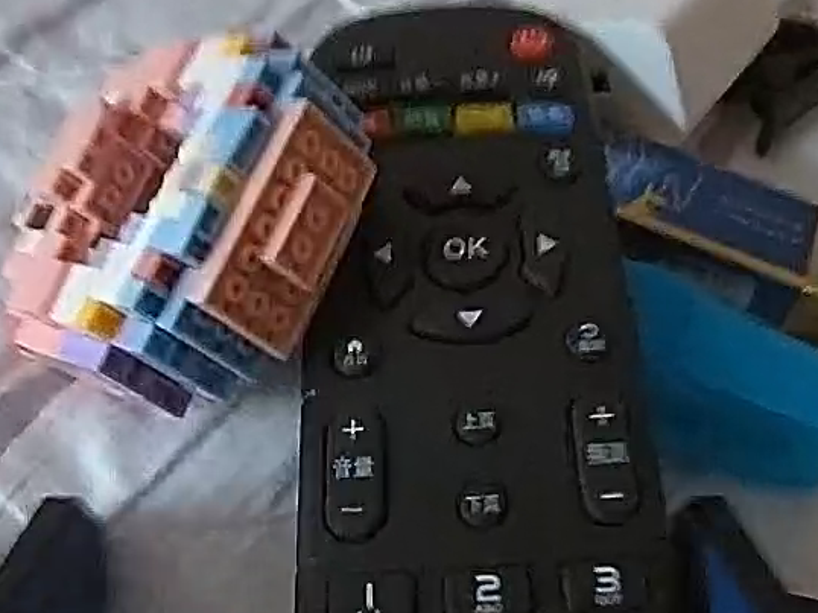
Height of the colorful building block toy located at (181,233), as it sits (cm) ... 3.9
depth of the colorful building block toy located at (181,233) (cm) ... 10.4
